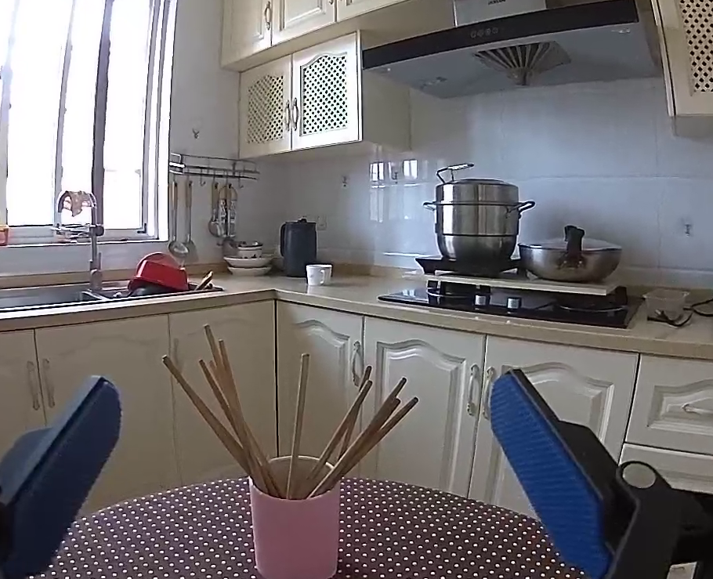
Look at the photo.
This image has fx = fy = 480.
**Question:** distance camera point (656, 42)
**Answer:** Looks like 42.2 in.

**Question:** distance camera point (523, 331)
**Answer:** Looks like 45.5 in.

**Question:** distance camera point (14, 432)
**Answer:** Looks like 40.7 in.

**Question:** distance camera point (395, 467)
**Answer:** Looks like 57.8 in.

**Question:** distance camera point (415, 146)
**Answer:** Looks like 77.9 in.

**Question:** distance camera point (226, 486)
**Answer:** Looks like 22.3 in.

